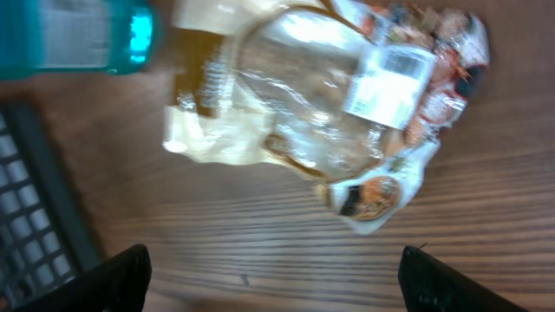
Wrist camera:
Input: Dragging the printed label @ (395, 68) to the left in the image: away from the centre or toward the centre?
(1) toward the centre
(2) away from the centre
Output: 1
Input: A curtain drawn across the picture starting from the left side would cover which first, the green-lidded bottle @ (62, 35) or the printed label @ (395, 68)?
(1) the printed label
(2) the green-lidded bottle
Output: 2
Input: After a pan to centre the green-lidded bottle @ (62, 35) that stops halfway, on which side of centre does the green-lidded bottle @ (62, 35) remain, right or left?
(1) left
(2) right
Output: 1
